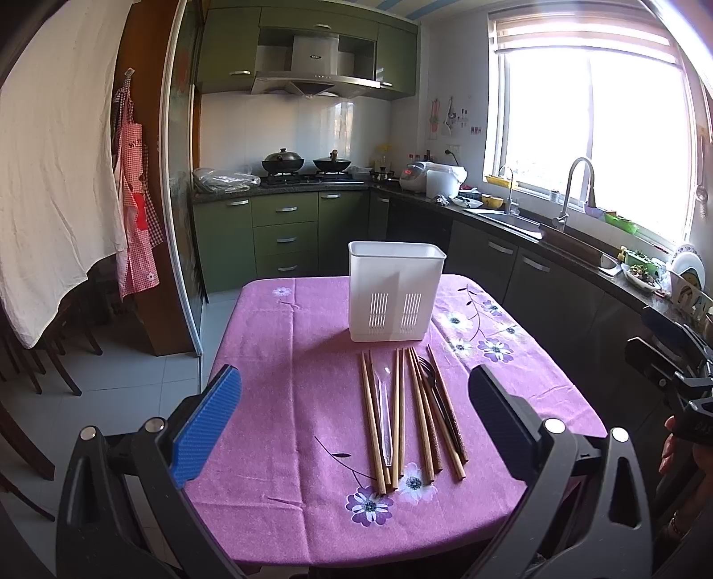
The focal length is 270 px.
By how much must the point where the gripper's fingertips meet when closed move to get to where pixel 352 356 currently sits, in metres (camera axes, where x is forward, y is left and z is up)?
(0.299, 0.002, -0.069)

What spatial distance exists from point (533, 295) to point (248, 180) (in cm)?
183.2

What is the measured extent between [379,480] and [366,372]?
173 mm

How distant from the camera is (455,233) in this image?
1.26 metres

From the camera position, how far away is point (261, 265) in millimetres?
1924

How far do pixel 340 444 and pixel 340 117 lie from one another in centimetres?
253.7

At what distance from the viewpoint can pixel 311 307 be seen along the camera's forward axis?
1.816 feet

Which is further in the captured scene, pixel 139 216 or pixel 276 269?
pixel 276 269

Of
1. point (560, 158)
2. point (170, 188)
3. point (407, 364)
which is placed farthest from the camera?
point (560, 158)

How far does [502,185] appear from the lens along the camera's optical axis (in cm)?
148.4

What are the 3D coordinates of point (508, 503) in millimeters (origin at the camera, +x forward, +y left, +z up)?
(200, -173, -238)

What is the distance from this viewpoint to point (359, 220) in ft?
6.76

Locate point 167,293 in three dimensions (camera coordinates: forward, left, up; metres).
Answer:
(1.146, 0.931, -0.009)

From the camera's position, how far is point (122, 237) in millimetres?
849

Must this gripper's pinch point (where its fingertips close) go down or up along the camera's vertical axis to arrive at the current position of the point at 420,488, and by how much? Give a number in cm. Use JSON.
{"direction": "down", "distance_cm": 17.8}

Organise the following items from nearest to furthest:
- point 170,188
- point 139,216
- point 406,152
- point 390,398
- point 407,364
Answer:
point 390,398
point 407,364
point 139,216
point 170,188
point 406,152

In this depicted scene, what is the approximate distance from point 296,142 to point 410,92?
3.544ft

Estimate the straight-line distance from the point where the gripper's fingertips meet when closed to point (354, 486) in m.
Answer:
0.20

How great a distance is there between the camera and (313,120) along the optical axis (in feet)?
6.67

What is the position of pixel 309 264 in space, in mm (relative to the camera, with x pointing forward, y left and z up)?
(2082, 337, 212)

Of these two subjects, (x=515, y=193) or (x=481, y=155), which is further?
(x=481, y=155)

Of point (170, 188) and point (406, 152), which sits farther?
point (406, 152)

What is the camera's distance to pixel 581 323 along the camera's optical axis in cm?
70.9

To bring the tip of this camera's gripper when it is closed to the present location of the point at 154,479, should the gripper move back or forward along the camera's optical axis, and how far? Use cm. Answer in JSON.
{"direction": "back", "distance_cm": 8.8}

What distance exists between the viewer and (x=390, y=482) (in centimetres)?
24.0

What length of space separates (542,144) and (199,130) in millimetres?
2502

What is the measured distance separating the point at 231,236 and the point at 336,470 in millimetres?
1775
